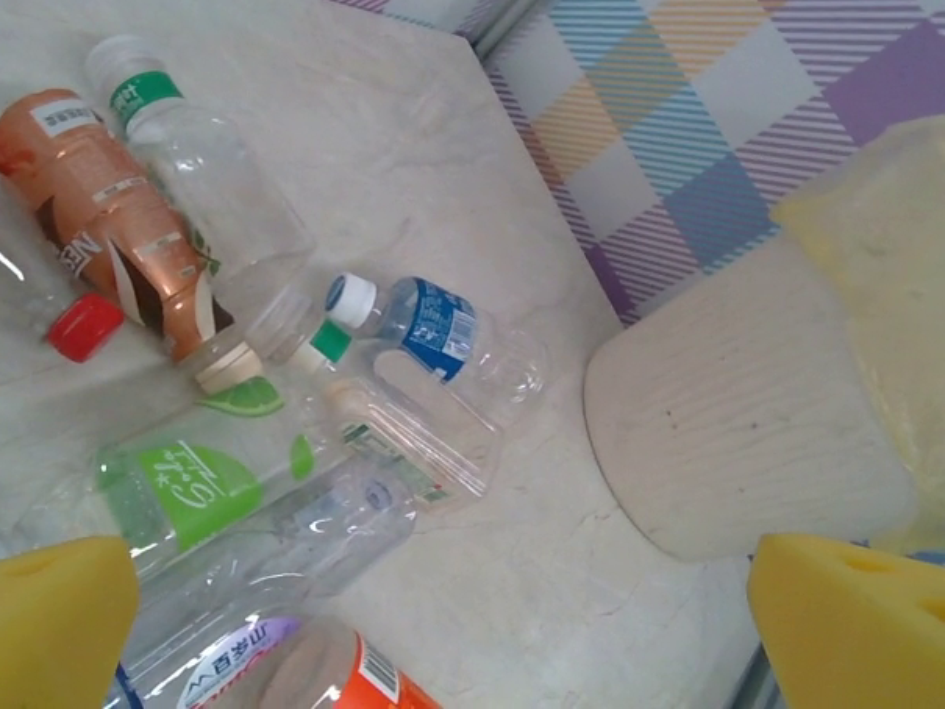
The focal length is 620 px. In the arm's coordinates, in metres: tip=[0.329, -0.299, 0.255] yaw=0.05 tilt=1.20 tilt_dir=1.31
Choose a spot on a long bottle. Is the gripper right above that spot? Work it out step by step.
Long bottle: pixel (192, 150)
Where the gripper would land: (75, 704)
Error right in the image: about -0.035 m (as if seen from straight overhead; perspective puts the point's pixel right of the landing spot)
Error up in the image: about 0.258 m
Image right, in the arm's axes = (cos(yaw), sin(yaw)) = (cos(0.05), sin(0.05)) = (0.999, 0.050)
Image up, in the arm's axes = (-sin(yaw), cos(yaw)) = (-0.050, 0.999)
Move = error right * image right + error up * image up = -0.035 * (0.999, 0.050) + 0.258 * (-0.050, 0.999) = (-0.048, 0.256) m
New position = tip + move = (0.329, -0.299) + (-0.048, 0.256) = (0.281, -0.043) m
Distance to move = sqrt((-0.048)^2 + 0.256^2) = 0.260 m
Lined up (within 0.02 m)? 0.260 >= 0.02, so no
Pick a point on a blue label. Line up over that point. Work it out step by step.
Blue label: pixel (442, 327)
Where the gripper would land: (75, 704)
Error right in the image: about 0.130 m
Error up in the image: about 0.204 m
Image right, in the arm's axes = (cos(yaw), sin(yaw)) = (cos(0.05), sin(0.05)) = (0.999, 0.050)
Image up, in the arm's axes = (-sin(yaw), cos(yaw)) = (-0.050, 0.999)
Move = error right * image right + error up * image up = 0.130 * (0.999, 0.050) + 0.204 * (-0.050, 0.999) = (0.120, 0.210) m
New position = tip + move = (0.329, -0.299) + (0.120, 0.210) = (0.449, -0.089) m
Distance to move = sqrt(0.120^2 + 0.210^2) = 0.242 m
Lined up already (within 0.02 m)? 0.242 >= 0.02, so no
